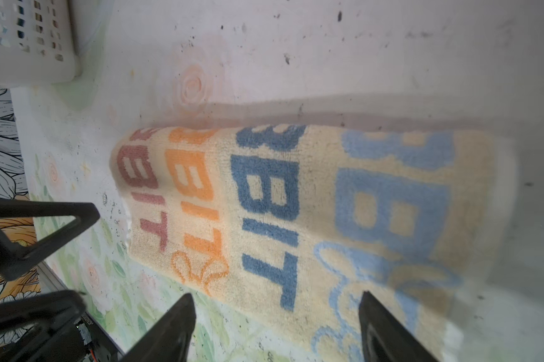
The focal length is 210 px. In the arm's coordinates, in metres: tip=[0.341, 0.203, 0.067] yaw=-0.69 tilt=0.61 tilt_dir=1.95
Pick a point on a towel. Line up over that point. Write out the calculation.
Towel: at (285, 218)
Spot straight below the gripper: (306, 265)
Offset right in the image ≈ -0.012 m
Offset up in the image ≈ 0.025 m
Image right, in the arm's axes = (cos(yaw), sin(yaw)) = (cos(-0.69), sin(-0.69)) = (0.771, -0.637)
Image up, in the arm's axes = (-sin(yaw), cos(yaw)) = (0.637, 0.771)
Move = offset right × image right + offset up × image up = -0.012 × (0.771, -0.637) + 0.025 × (0.637, 0.771) = (0.007, 0.027) m
New position = tip + move = (0.341, 0.203) + (0.007, 0.027) = (0.348, 0.230) m
Length of the move = √(0.007² + 0.027²) = 0.028 m
Already lined up (within 0.02 m)? 0.028 ≥ 0.02, so no
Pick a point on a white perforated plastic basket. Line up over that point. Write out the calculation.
White perforated plastic basket: at (27, 54)
Spot straight below the gripper: (306, 265)
Offset right in the image ≈ -0.290 m
Offset up in the image ≈ 0.148 m
Image right, in the arm's axes = (cos(yaw), sin(yaw)) = (cos(-0.69), sin(-0.69)) = (0.771, -0.637)
Image up, in the arm's axes = (-sin(yaw), cos(yaw)) = (0.637, 0.771)
Move = offset right × image right + offset up × image up = -0.290 × (0.771, -0.637) + 0.148 × (0.637, 0.771) = (-0.129, 0.299) m
New position = tip + move = (0.341, 0.203) + (-0.129, 0.299) = (0.212, 0.502) m
Length of the move = √((-0.129)² + 0.299²) = 0.326 m
Already lined up (within 0.02 m)? 0.326 ≥ 0.02, so no
